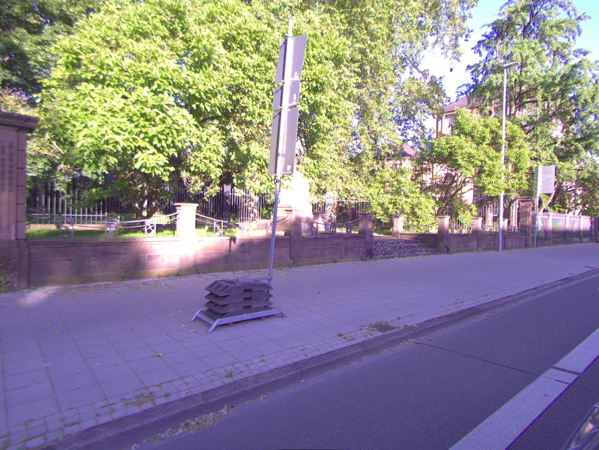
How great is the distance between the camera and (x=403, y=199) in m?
18.9

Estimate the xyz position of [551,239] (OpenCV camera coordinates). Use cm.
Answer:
(1577, 86, 2292)

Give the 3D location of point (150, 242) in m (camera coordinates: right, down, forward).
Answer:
(-2.97, 0.33, 7.47)

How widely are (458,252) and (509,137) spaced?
723 centimetres

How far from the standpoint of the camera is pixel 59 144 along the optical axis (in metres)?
6.20

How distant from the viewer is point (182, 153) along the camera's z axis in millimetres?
6847

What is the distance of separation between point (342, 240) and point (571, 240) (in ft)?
74.4

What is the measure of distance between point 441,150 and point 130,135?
1661cm

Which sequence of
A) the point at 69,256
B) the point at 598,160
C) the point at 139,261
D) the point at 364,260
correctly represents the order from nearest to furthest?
the point at 69,256, the point at 139,261, the point at 364,260, the point at 598,160

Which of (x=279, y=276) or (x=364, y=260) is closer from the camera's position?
(x=279, y=276)

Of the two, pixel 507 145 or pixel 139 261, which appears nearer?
pixel 139 261

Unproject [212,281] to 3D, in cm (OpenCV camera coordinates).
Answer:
(-169, 106, 725)

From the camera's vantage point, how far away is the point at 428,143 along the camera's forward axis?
21.0m

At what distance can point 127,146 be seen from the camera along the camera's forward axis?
5.82 meters

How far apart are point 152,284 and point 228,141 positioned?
5459mm

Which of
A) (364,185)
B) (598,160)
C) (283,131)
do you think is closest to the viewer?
(283,131)

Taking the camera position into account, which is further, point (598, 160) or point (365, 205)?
point (598, 160)

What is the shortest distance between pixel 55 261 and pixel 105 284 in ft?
2.87

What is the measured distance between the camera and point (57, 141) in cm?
615

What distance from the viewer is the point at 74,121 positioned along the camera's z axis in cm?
620

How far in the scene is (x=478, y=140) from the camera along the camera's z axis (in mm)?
18088

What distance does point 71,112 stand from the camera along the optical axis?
242 inches

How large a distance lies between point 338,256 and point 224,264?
12.1ft
